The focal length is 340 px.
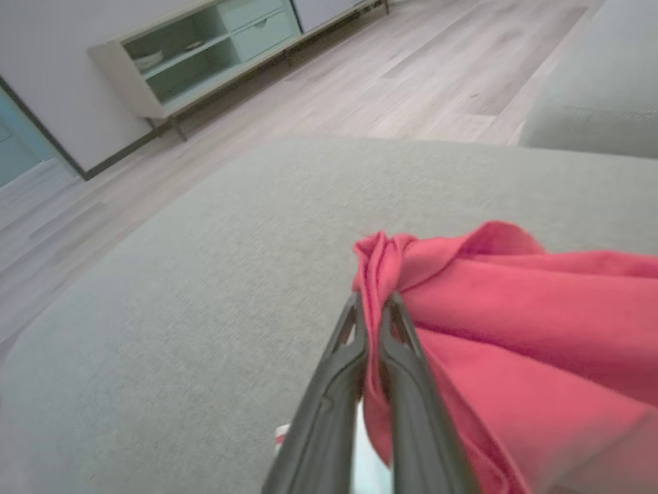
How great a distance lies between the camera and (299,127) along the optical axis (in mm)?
1667

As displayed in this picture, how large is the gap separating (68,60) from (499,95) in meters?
2.148

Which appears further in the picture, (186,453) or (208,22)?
(208,22)

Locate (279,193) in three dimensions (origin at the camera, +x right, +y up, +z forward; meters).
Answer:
(-0.056, 0.062, 0.411)

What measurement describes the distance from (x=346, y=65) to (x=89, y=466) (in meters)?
2.349

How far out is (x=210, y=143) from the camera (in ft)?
6.331

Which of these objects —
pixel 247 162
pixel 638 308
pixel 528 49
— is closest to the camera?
pixel 638 308

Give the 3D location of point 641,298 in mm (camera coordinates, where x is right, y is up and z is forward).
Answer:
(115, -19, 109)

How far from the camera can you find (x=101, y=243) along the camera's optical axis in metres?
1.510

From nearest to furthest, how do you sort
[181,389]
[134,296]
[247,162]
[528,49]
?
[181,389] → [134,296] → [247,162] → [528,49]

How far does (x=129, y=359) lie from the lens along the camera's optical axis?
0.297 meters

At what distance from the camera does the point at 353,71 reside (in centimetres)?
205.5

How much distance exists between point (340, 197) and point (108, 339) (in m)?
0.259

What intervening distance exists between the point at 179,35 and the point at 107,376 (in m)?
2.240

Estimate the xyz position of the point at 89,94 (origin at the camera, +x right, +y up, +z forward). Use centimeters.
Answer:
(-131.0, 83.5, 203.6)

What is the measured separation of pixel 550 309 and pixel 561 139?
42.9 cm

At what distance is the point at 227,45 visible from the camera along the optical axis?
1954 mm

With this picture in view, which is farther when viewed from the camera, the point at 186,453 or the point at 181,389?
the point at 181,389

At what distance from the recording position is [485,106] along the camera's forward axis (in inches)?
47.57

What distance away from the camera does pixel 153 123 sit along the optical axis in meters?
2.280

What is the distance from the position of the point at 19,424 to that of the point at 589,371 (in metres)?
0.433

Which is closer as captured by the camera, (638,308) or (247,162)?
(638,308)

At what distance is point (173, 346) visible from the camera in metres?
0.285
